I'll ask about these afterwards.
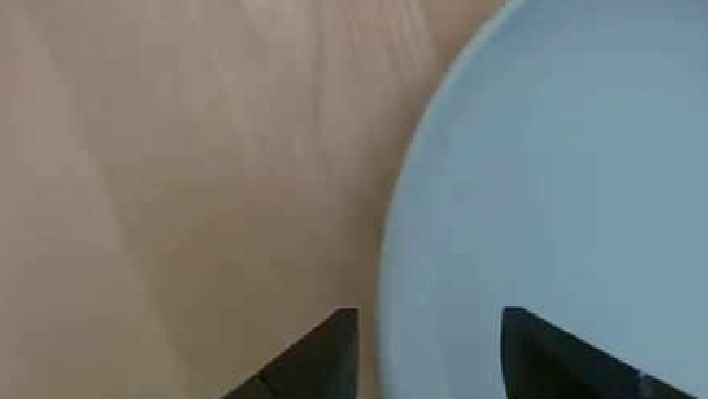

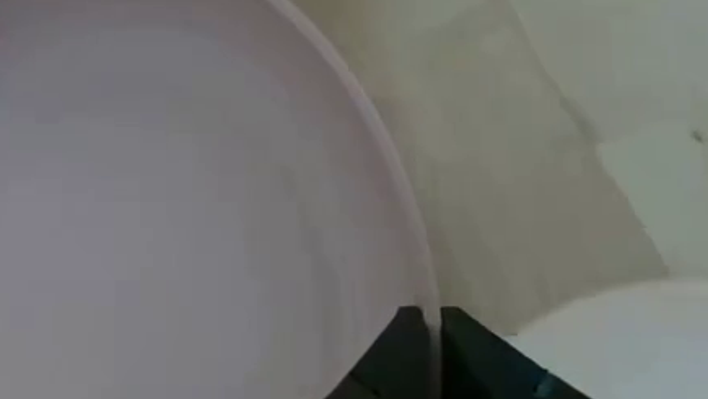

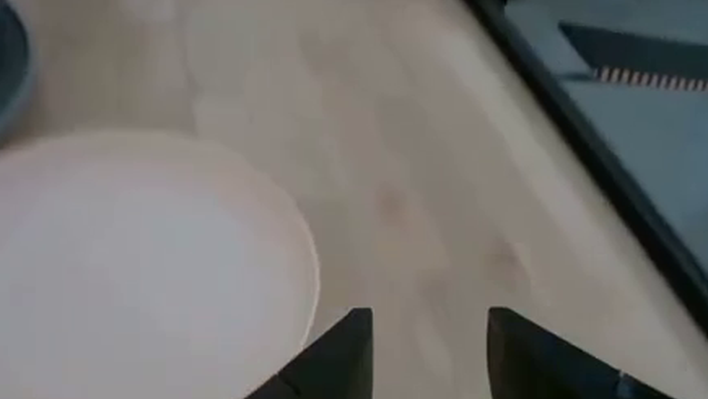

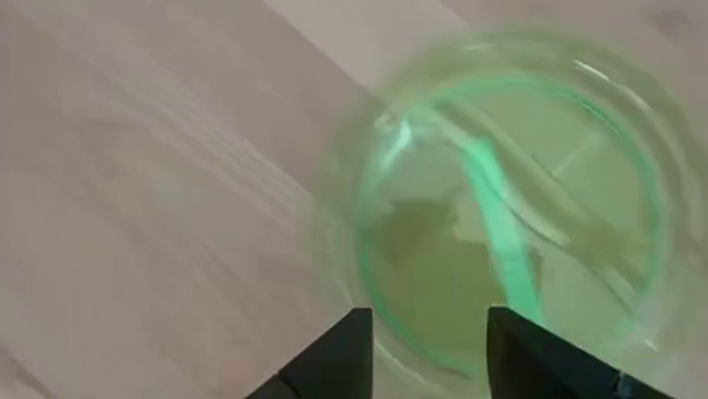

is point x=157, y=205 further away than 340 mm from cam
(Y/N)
N
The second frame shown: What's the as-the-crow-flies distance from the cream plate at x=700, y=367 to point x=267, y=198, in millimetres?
145 mm
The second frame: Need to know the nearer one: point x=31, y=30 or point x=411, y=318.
It's point x=411, y=318.
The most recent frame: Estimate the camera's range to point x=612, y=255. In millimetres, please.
Looks like 198 mm.
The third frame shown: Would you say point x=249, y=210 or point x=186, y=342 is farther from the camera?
That's point x=249, y=210.
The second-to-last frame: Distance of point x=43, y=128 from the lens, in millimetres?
That's 302 mm.
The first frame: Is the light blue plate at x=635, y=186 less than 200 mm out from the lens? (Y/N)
Y
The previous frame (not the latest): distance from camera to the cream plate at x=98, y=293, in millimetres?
Roughly 241 mm.
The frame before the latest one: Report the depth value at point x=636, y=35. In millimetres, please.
I'd say 2618 mm.
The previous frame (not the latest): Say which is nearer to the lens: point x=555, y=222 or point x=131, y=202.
Point x=131, y=202, by the look of it.
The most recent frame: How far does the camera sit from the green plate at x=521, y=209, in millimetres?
202 mm.
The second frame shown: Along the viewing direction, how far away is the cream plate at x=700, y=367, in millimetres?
I'd estimate 159 mm.
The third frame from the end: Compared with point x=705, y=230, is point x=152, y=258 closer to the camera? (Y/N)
Y
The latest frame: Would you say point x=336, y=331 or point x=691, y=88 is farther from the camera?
Point x=691, y=88, I'd say.
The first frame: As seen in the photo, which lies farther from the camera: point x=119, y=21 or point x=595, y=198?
My answer is point x=595, y=198.
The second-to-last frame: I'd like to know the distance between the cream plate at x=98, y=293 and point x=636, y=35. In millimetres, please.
Estimated: 2959 mm.
